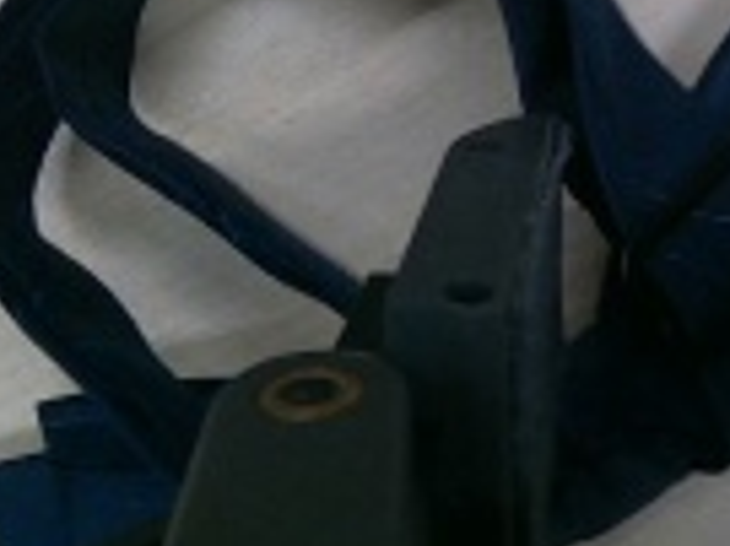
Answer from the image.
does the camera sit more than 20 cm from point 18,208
no
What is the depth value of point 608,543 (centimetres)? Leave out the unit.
12.6
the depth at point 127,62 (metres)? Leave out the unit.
0.124
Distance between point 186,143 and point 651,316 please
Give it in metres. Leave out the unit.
0.052
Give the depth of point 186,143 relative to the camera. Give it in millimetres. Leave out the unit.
128
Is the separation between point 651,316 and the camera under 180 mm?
yes
